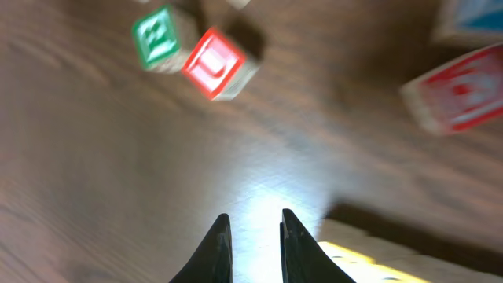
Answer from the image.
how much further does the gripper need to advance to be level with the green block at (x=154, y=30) Close to 10 centimeters.
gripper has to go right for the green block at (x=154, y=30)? no
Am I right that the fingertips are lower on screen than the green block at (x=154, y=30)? Yes.
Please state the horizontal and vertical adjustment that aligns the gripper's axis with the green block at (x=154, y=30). Shift 6 centimeters left and 7 centimeters up.
